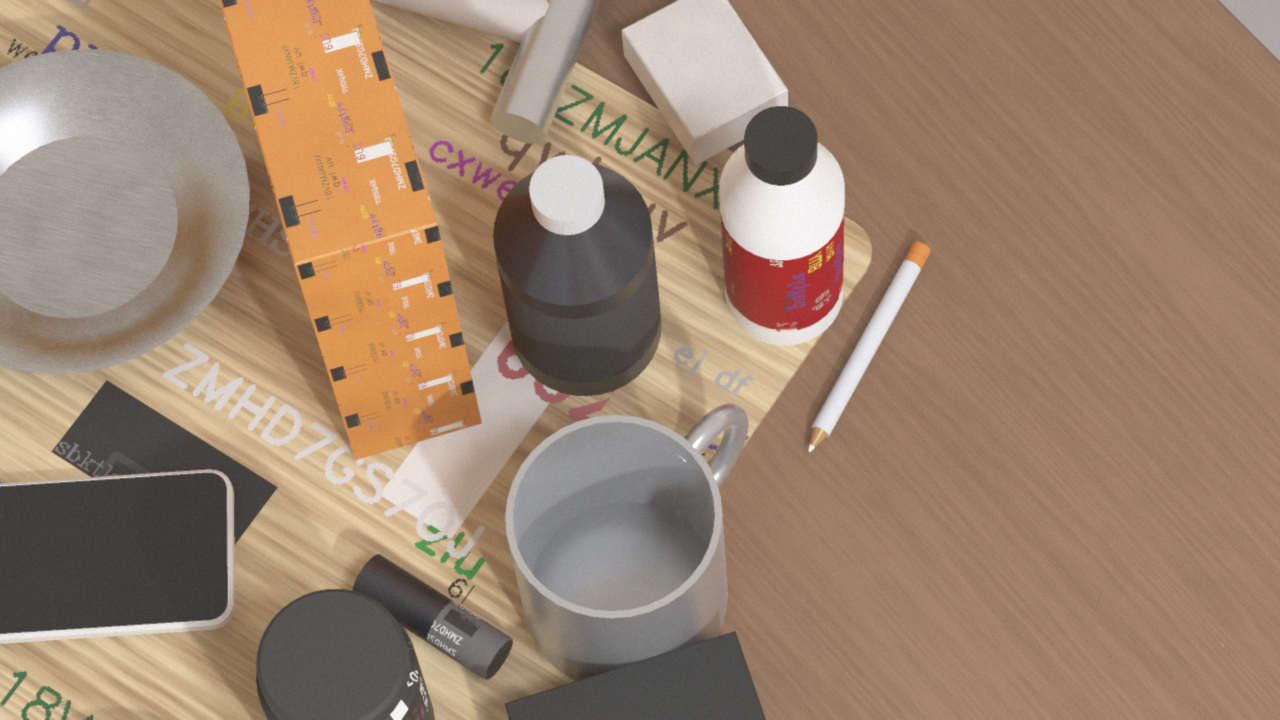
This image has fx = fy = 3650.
point (1188, 6) distance from lens (m): 1.67
sensor-to-bottle at (578, 276) distance (m): 1.51
the battery at (435, 617) observed depth (m): 1.54
point (429, 181) depth (from camera) (m): 1.65
Euclidean distance the box at (702, 73) to the battery at (435, 617) (m): 0.28
distance between point (615, 404) and the bottle at (578, 276) (m): 0.11
